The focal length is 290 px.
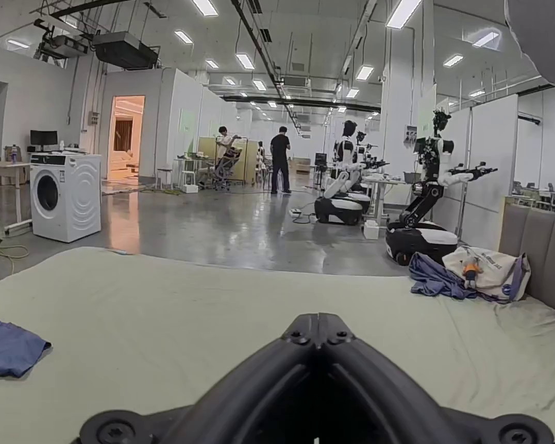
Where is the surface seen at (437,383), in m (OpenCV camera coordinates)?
(0.331, 0.364, 0.514)

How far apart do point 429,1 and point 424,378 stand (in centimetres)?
721.4

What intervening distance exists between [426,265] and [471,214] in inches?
98.43

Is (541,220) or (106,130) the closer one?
(541,220)

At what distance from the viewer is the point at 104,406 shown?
41.9cm

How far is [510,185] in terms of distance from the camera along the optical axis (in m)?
2.149

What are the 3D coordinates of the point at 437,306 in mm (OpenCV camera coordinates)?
(532, 302, 871)

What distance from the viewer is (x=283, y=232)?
3751mm

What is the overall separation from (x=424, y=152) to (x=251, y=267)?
6.423ft

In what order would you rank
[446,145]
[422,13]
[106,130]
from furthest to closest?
1. [106,130]
2. [422,13]
3. [446,145]

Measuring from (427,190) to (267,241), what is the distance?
5.971 ft

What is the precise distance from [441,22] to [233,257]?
692.4cm

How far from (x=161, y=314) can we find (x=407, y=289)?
871 millimetres

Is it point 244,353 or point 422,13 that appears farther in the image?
point 422,13

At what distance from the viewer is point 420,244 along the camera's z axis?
8.112ft

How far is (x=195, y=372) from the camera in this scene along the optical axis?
56.8cm

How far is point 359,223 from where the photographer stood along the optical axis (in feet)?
14.137

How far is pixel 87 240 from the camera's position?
8.855 feet

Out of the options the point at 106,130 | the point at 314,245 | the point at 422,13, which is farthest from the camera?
the point at 106,130

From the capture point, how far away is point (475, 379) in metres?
0.501

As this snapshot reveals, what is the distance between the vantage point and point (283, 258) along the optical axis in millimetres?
2816

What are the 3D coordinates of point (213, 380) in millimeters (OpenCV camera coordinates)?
(-139, 326, 547)

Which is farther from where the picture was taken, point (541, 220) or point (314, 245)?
point (314, 245)
